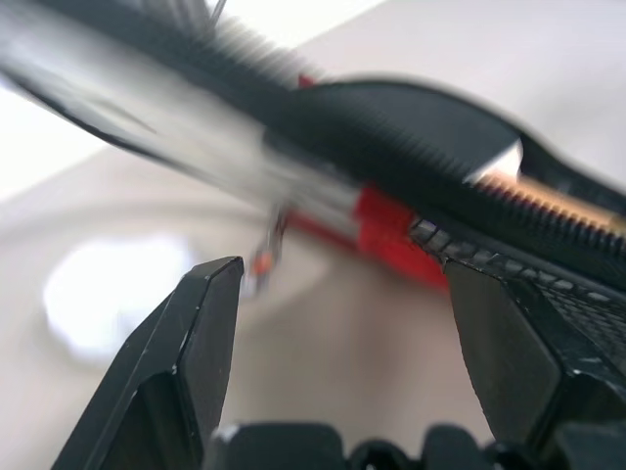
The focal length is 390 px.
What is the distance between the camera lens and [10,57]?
0.086 metres

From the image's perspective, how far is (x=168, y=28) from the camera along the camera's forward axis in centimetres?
6.6

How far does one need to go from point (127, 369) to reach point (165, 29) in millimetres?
58

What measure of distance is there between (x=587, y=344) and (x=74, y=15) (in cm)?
10.3

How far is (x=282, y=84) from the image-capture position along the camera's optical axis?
0.313 feet

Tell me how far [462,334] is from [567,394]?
0.038 m

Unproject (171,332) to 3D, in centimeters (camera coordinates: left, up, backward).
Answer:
(2.5, -1.7, -6.6)

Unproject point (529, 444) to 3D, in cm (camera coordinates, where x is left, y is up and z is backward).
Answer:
(-3.8, -3.7, -6.7)

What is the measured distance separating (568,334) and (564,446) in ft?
0.066

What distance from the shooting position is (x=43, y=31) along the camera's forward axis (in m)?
0.071

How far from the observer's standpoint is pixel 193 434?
6.7 centimetres

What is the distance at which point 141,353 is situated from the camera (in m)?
0.063

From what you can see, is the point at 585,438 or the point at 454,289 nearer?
the point at 585,438

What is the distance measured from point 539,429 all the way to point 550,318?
19mm

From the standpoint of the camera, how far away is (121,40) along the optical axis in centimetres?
6.6

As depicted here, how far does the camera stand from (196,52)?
0.231 ft

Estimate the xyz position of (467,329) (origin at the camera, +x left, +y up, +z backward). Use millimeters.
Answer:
(-37, -23, -94)

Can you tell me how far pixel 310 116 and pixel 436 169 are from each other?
34mm

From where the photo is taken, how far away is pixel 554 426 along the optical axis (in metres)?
0.063

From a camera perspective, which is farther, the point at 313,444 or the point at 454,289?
the point at 454,289
